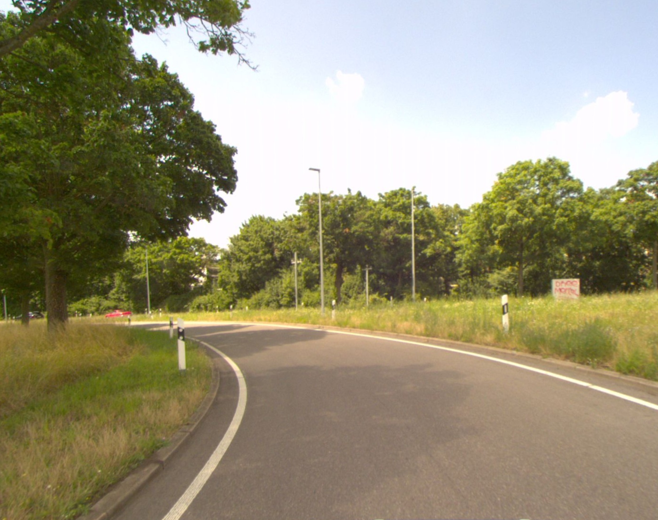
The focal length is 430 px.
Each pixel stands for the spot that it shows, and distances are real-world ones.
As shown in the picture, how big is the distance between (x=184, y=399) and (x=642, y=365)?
739 cm

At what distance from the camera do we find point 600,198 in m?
42.5

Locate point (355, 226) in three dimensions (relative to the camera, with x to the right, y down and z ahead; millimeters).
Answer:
(1782, -2011, 27366)

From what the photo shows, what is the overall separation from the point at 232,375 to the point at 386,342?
5.89 metres

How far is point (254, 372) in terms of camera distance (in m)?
10.5

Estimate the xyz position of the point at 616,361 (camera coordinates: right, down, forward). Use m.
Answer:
(4.87, 1.70, 6.66)

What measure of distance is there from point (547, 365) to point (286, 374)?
18.5 ft

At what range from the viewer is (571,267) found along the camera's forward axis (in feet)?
153

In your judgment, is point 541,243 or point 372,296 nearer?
point 541,243

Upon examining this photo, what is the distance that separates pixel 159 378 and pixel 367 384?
430 cm

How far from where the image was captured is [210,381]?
9.13 metres

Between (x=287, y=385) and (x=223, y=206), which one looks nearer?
(x=287, y=385)

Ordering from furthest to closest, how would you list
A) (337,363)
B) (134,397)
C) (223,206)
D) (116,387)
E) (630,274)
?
(630,274)
(223,206)
(337,363)
(116,387)
(134,397)

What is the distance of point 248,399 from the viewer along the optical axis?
301 inches

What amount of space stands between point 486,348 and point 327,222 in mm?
18265

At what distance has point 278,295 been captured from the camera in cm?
5099

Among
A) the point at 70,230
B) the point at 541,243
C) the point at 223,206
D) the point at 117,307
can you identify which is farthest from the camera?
the point at 117,307

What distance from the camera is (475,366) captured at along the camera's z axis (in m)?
8.90

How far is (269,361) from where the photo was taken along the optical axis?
1209 centimetres

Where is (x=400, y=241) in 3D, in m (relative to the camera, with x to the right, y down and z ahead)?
(7.64, -1.81, 45.07)

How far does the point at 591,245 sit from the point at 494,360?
121 feet

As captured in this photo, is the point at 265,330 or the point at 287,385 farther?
the point at 265,330

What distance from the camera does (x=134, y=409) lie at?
6.60 meters
